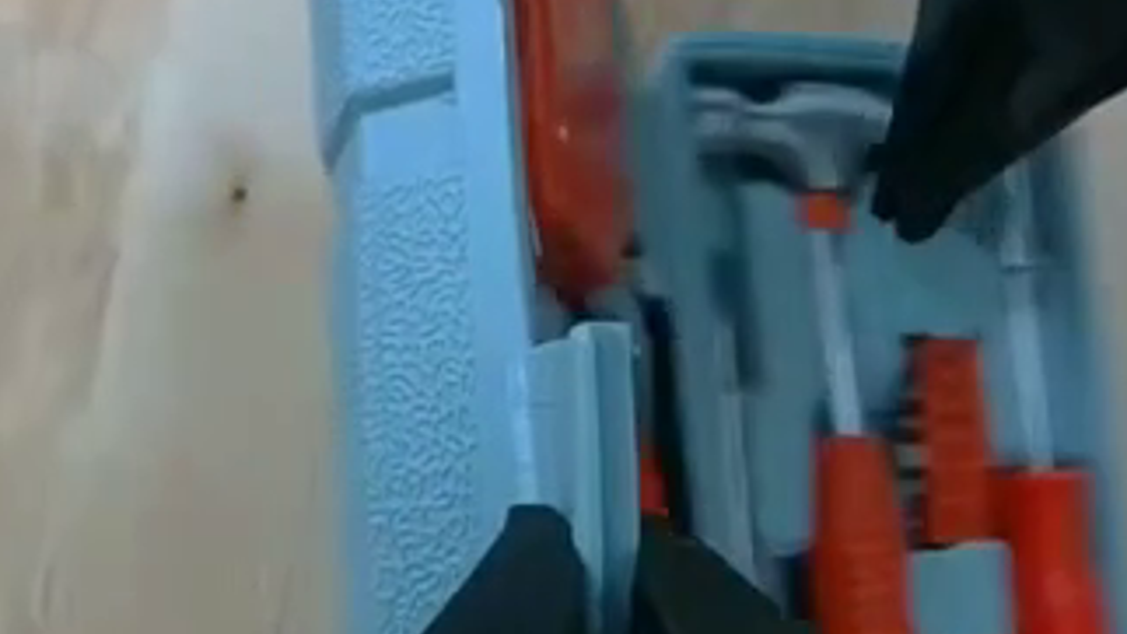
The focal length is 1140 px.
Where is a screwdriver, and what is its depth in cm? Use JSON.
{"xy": [1044, 492], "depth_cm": 26.5}
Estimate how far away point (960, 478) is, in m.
0.265
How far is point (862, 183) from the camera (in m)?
0.266
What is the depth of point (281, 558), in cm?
22.8
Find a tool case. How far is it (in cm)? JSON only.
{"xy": [530, 215], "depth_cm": 11.2}
